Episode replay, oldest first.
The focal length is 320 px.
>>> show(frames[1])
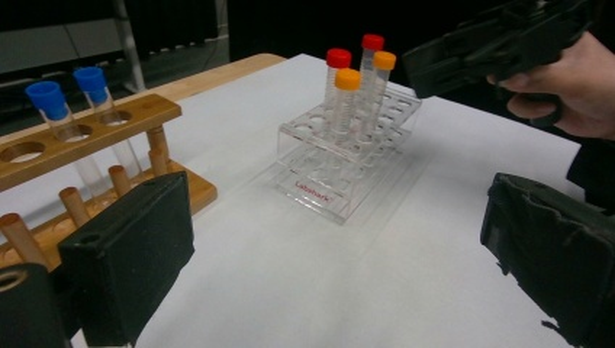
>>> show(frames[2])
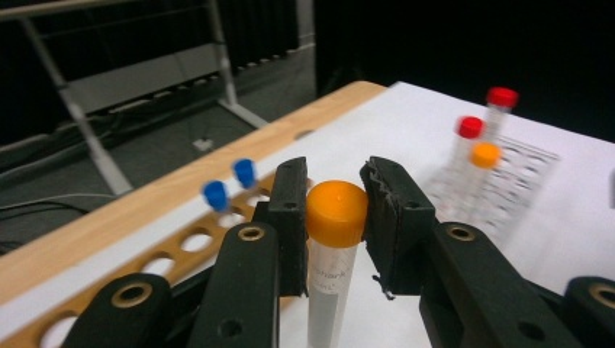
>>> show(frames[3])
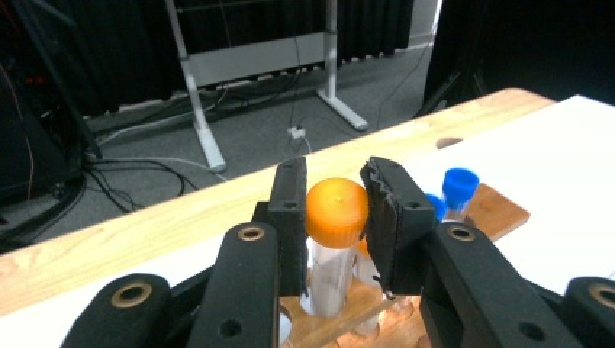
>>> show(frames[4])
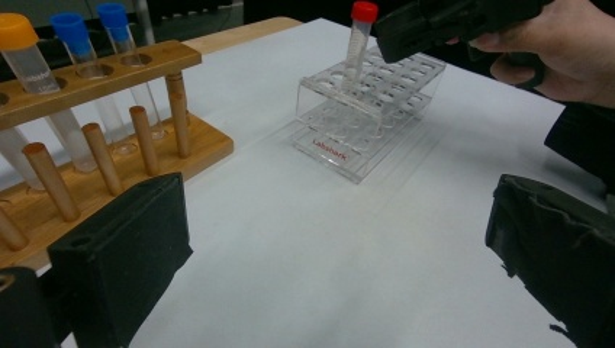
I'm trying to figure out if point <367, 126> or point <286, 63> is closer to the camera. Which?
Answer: point <367, 126>
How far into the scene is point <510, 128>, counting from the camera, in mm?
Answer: around 394 millimetres
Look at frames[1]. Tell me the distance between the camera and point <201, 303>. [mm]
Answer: around 218 millimetres
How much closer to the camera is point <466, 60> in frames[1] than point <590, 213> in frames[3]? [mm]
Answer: 55 millimetres
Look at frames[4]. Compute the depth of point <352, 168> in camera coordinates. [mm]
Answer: around 282 millimetres
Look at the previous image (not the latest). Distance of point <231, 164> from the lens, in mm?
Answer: around 1418 millimetres
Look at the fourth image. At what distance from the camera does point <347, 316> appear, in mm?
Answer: around 197 millimetres
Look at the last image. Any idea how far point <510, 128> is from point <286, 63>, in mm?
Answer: around 313 millimetres
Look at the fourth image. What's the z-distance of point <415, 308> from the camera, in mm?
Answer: around 206 millimetres
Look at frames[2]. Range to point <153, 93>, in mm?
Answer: around 2030 millimetres
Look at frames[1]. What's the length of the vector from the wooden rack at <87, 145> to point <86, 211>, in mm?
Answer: around 44 millimetres
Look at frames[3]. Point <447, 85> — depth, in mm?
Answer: around 1412 millimetres
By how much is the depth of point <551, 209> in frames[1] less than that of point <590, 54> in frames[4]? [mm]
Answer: 150 millimetres
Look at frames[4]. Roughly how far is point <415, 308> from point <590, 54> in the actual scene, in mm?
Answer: around 215 millimetres
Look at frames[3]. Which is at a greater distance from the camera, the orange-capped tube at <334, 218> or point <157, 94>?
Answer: point <157, 94>
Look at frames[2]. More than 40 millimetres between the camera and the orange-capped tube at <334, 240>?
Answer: yes
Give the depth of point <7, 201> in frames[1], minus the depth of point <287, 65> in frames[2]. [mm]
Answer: -2159 millimetres
